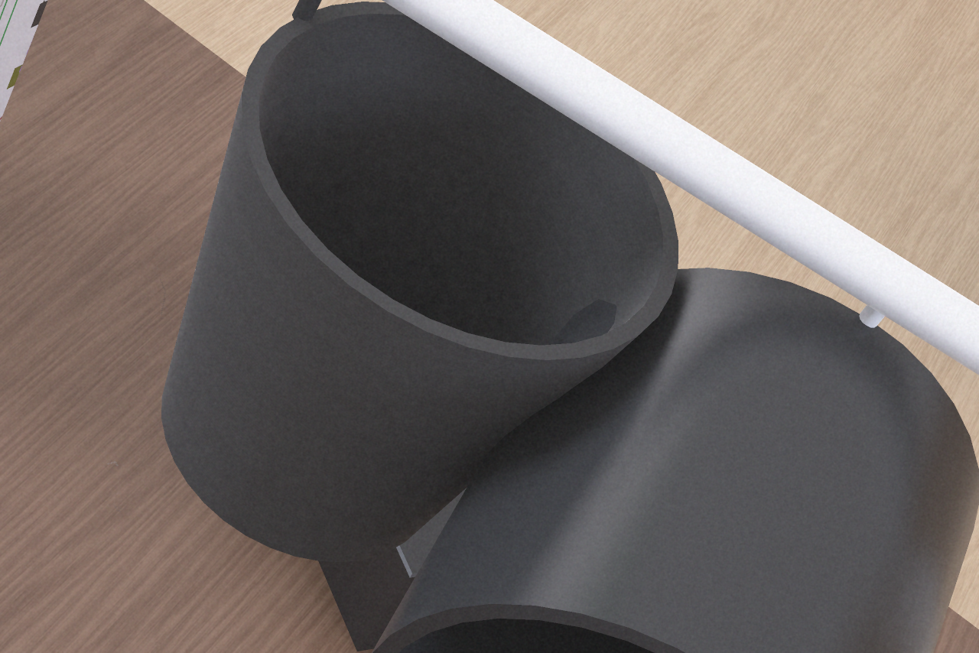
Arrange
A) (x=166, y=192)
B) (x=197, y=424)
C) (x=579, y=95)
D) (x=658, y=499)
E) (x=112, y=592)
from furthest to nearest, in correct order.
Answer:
(x=166, y=192)
(x=112, y=592)
(x=197, y=424)
(x=579, y=95)
(x=658, y=499)

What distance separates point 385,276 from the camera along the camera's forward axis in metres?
0.428

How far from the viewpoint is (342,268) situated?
0.342 meters

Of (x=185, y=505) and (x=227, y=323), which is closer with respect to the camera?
(x=227, y=323)

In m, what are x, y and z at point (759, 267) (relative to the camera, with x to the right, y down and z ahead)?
(0.262, -0.058, 2.135)

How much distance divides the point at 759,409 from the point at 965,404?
1830 millimetres

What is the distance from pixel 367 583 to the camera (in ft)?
2.115

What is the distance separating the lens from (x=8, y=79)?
2.085 ft

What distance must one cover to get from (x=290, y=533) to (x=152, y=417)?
290mm

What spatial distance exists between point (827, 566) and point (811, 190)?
1.945 m

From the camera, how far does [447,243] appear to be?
0.421 meters

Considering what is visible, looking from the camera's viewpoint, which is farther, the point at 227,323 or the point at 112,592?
the point at 112,592

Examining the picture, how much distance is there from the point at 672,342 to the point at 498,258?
5.8 cm

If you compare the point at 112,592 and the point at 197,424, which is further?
the point at 112,592

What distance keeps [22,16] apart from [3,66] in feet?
0.065

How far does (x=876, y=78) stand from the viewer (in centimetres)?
245.1

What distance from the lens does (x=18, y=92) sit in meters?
0.744

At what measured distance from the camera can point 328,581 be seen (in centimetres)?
66.3

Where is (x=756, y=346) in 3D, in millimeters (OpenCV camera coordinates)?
(44, 3, 366)

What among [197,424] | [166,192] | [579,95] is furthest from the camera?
[166,192]

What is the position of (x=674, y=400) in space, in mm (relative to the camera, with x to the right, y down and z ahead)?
(30, 12, 356)

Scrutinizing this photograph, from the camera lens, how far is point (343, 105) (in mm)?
400
